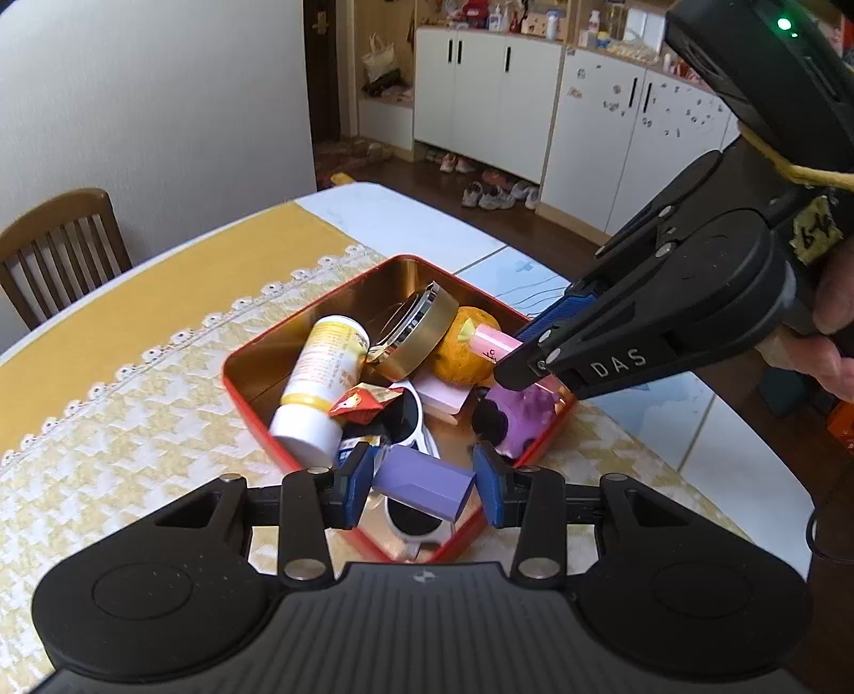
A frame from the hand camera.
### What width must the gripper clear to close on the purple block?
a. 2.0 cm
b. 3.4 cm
a. 2.0 cm

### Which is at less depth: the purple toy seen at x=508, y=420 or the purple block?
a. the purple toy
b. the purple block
b. the purple block

